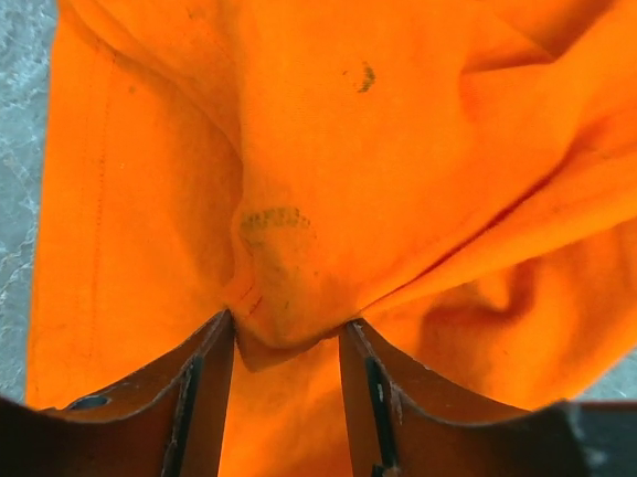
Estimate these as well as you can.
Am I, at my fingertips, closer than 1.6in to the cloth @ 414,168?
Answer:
no
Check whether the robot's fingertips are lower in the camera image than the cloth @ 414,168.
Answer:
yes
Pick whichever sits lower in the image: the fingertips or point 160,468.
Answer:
point 160,468
